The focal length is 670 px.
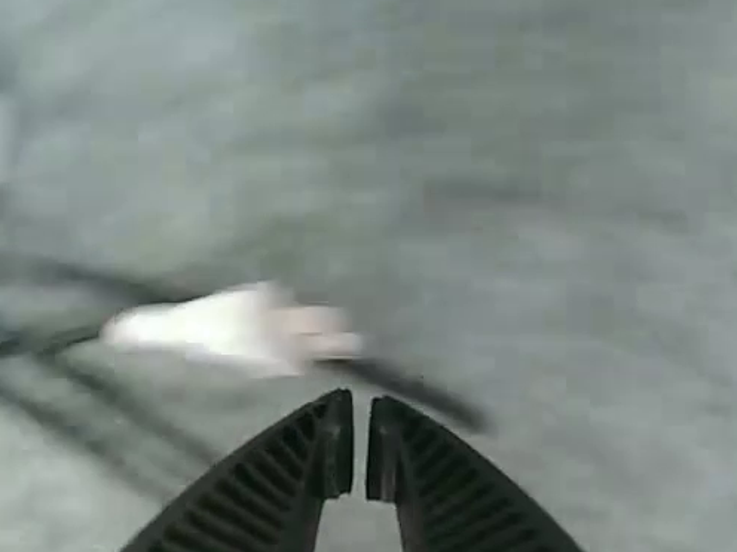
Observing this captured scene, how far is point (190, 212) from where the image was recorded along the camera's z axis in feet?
0.524

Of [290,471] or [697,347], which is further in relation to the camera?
[697,347]

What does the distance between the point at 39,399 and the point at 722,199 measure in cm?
17.4

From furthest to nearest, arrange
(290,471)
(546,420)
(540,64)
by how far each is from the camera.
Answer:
(546,420) > (540,64) > (290,471)

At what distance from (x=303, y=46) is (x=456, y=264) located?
59 millimetres

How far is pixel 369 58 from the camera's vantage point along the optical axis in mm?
148

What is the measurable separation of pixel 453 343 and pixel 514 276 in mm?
22

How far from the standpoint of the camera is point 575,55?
145 millimetres

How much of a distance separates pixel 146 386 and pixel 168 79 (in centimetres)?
7.5

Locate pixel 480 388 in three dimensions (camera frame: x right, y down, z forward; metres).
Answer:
(0.028, 0.028, 0.166)

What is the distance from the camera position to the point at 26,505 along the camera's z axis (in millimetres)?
185

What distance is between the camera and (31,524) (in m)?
0.186

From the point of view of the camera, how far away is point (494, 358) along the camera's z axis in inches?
6.43

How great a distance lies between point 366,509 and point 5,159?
122mm

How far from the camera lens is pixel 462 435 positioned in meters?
0.170

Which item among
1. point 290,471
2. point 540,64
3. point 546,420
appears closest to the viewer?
point 290,471

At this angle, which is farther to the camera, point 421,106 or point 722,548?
point 722,548

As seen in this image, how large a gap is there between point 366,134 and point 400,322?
0.148 feet

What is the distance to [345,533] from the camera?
0.180m

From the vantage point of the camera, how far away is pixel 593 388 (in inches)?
6.43

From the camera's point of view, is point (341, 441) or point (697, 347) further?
point (697, 347)

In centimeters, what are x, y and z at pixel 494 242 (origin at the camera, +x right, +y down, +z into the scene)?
(2.9, -0.8, 15.6)

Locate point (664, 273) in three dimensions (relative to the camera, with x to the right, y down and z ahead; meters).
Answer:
(0.070, -0.001, 0.155)
